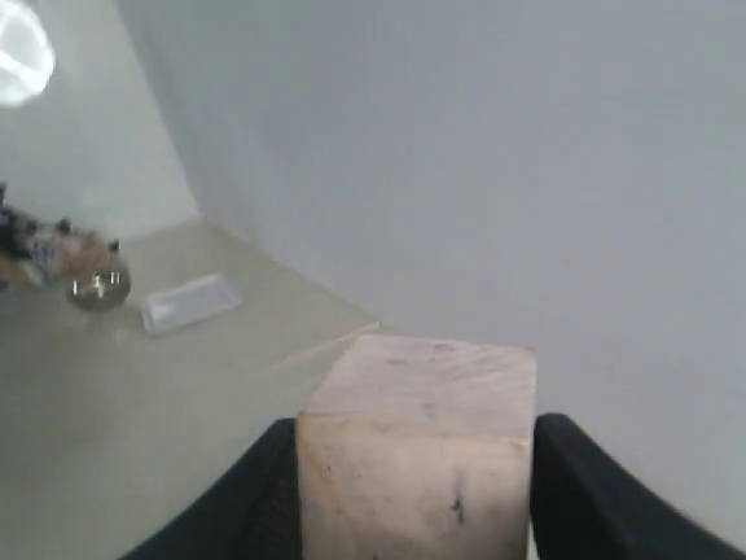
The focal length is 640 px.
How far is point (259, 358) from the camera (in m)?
0.977
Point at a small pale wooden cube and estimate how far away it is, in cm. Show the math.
Position in the image: (416, 431)
Edges: (300, 474), (529, 487)
Span in the image = sqrt((529 - 300)**2 + (487 - 474)**2) = 229 px
Actual span ~ 3.7 cm
Distance from the camera = focal length * actual span / span in the image = 640 * 3.7 / 229 = 10.3 cm
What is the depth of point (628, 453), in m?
0.598
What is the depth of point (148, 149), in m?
1.458
